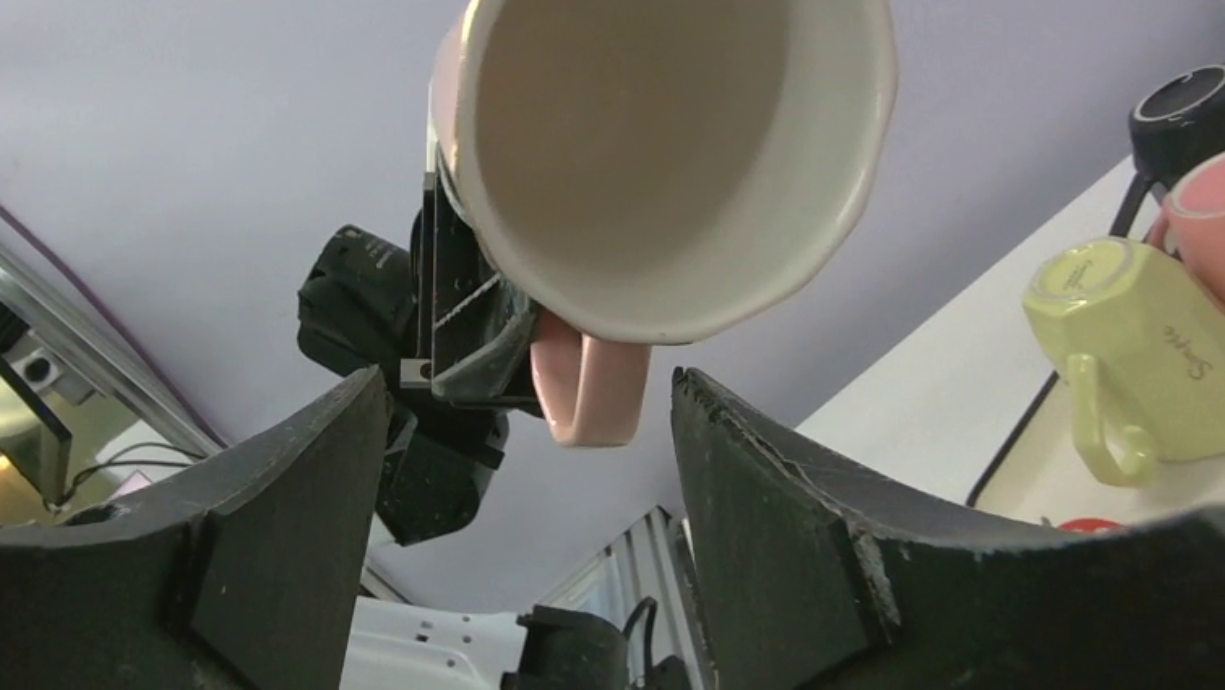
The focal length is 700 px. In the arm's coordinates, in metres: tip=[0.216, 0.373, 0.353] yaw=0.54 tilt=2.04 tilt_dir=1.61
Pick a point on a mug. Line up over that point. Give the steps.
Mug: at (1126, 320)
Spot straight below the gripper: (555, 411)
Offset right in the image: about 0.195 m
Offset up in the image: about 0.201 m
Image right, in the arm's axes = (cos(yaw), sin(yaw)) = (cos(0.54), sin(0.54)) = (0.858, 0.514)
Image up, in the arm's axes = (-sin(yaw), cos(yaw)) = (-0.514, 0.858)
Move = offset right * image right + offset up * image up = 0.195 * (0.858, 0.514) + 0.201 * (-0.514, 0.858) = (0.064, 0.273) m
Goal = tip + move = (0.216, 0.373) + (0.064, 0.273) = (0.280, 0.646) m
Length of the move = sqrt(0.064^2 + 0.273^2) = 0.280 m
Lined up to begin with (within 0.02 m)? 0.280 >= 0.02, so no
